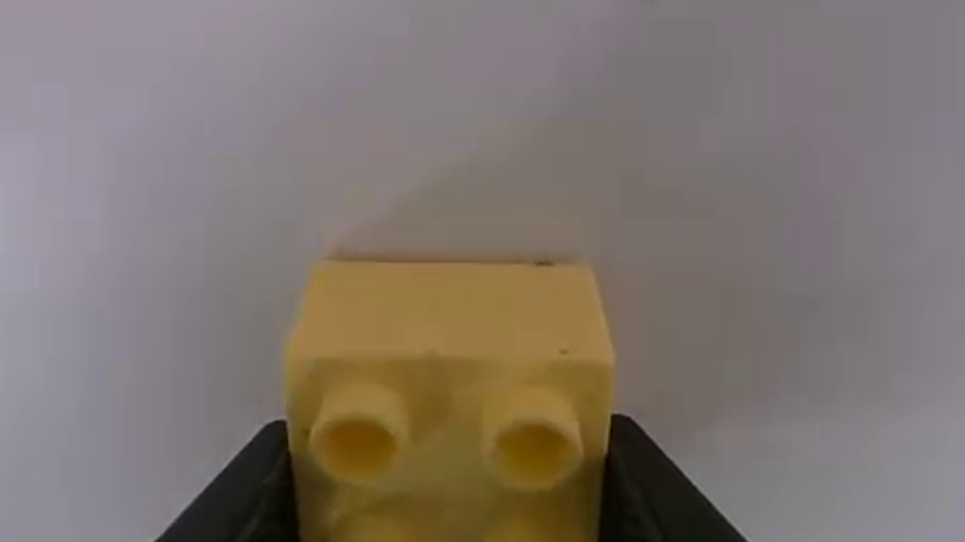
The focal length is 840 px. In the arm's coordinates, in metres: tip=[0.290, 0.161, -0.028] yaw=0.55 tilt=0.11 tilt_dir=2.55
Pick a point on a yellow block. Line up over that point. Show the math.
Yellow block: at (449, 459)
Where the gripper would land: (452, 467)
Error right in the image ≈ 0.000 m
Error up in the image ≈ 0.011 m
Image right, in the arm's axes = (cos(yaw), sin(yaw)) = (cos(0.55), sin(0.55)) = (0.853, 0.523)
Image up, in the arm's axes = (-sin(yaw), cos(yaw)) = (-0.523, 0.853)
Move = error right * image right + error up * image up = 0.000 * (0.853, 0.523) + 0.011 * (-0.523, 0.853) = (-0.006, 0.009) m
Goal = tip + move = (0.290, 0.161) + (-0.006, 0.009) = (0.284, 0.170) m
Distance to move = sqrt((-0.006)^2 + 0.009^2) = 0.011 m
Lined up before the move (within 0.02 m)? 0.011 < 0.02, so yes
